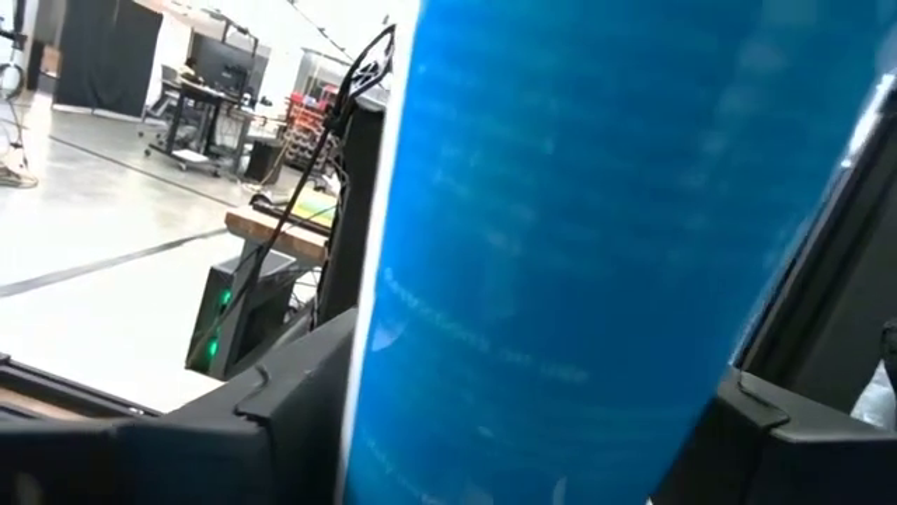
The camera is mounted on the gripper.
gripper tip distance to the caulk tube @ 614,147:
6.6 cm
